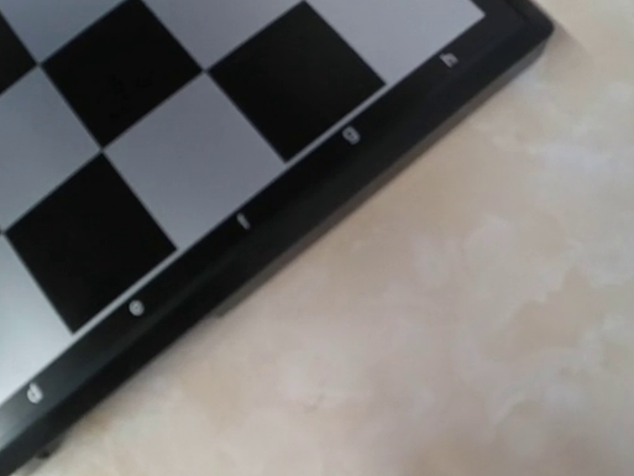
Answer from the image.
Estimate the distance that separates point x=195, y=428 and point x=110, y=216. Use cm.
5.5 cm.
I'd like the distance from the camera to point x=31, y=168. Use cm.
14.6 cm.
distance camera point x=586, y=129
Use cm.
16.4 cm.
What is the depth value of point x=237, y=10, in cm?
15.4 cm.
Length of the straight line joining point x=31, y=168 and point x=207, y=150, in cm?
4.4 cm.
